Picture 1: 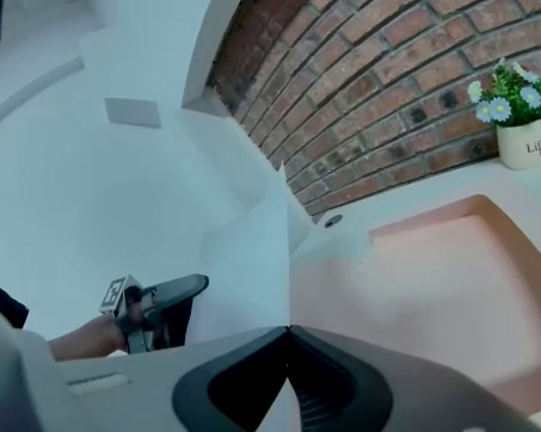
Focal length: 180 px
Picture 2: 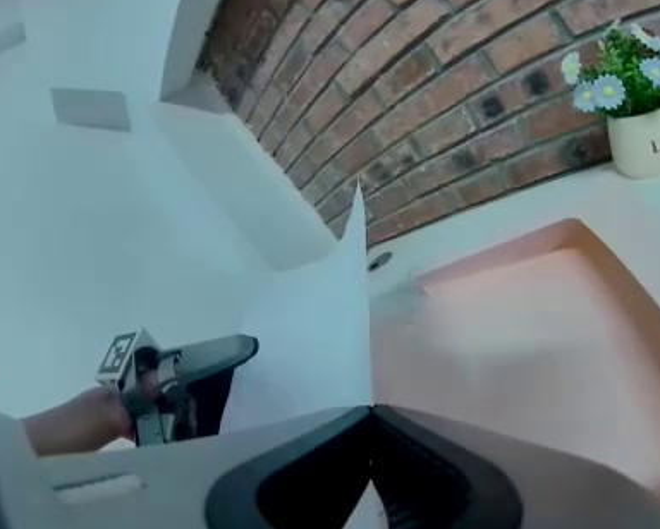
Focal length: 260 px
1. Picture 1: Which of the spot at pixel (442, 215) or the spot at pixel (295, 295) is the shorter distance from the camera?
The spot at pixel (442, 215)
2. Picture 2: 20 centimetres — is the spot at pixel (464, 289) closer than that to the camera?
Nope
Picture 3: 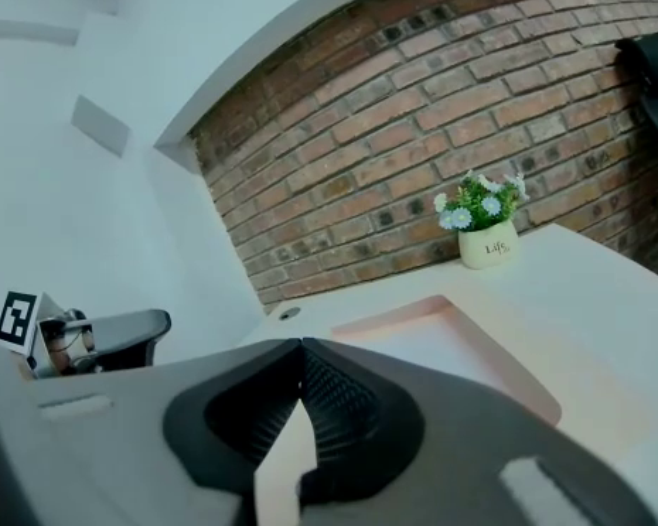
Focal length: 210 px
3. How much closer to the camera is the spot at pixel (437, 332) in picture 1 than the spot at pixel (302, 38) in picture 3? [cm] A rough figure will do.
27 centimetres
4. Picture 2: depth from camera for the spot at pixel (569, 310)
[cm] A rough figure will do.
~15 centimetres
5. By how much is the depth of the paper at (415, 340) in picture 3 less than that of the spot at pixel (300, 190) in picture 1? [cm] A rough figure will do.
38 centimetres
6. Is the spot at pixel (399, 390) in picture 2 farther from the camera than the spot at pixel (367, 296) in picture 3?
Nope
